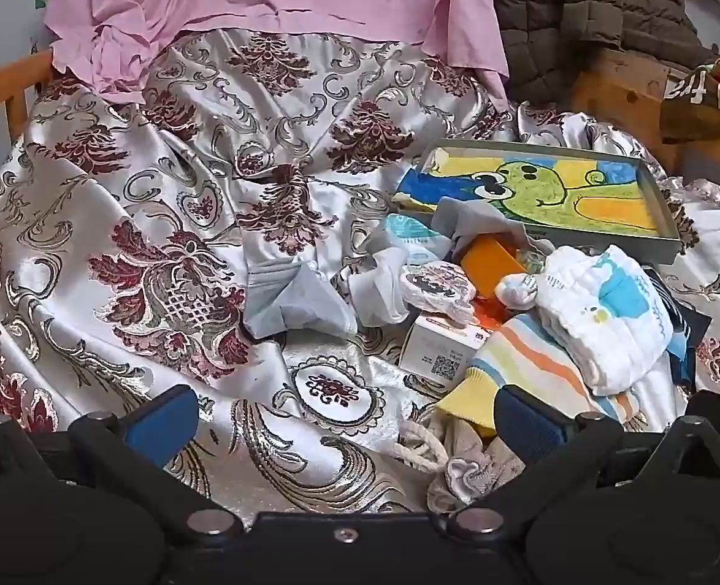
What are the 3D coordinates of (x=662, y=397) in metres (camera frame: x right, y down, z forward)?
(0.262, 0.092, 0.329)

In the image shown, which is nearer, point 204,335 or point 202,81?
point 204,335

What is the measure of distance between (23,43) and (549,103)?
1370 mm

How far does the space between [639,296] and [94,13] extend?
122.1 cm

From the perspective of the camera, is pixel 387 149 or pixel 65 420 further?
pixel 387 149

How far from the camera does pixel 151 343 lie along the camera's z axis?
0.291 m

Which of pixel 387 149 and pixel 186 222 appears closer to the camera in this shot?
pixel 186 222

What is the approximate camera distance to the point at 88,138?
0.514 metres

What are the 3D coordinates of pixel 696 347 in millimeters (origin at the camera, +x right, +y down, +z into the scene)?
(346, 59, 378)

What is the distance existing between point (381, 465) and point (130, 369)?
14.3 cm

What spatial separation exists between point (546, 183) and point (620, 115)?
0.328 m

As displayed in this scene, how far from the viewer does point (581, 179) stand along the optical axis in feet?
2.062

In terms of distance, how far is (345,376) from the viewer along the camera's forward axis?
33.3 cm

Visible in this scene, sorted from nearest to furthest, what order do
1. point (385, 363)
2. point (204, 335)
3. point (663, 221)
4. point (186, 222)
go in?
point (204, 335), point (385, 363), point (186, 222), point (663, 221)

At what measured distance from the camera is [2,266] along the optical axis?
272 millimetres

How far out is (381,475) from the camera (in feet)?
0.715

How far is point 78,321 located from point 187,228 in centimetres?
16.3

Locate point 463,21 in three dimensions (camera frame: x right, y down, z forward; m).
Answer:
(0.228, -0.580, 0.849)

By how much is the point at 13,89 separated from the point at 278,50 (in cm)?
49.1

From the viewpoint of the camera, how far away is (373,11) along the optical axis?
3.336ft

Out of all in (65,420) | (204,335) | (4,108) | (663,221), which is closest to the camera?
(65,420)

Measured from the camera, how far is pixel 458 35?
869 mm

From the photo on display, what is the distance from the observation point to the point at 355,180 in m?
0.661
